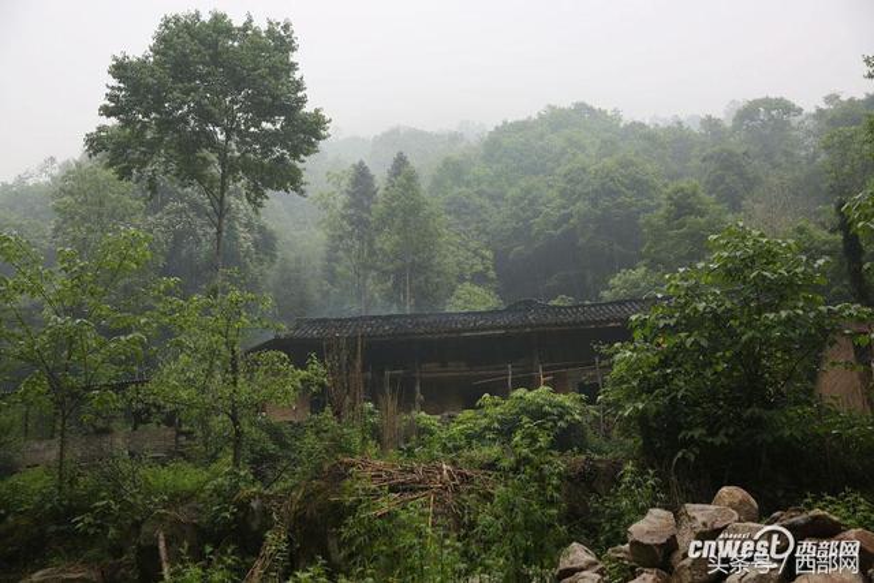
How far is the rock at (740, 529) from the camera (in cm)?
464.5
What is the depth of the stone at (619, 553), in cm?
544.5
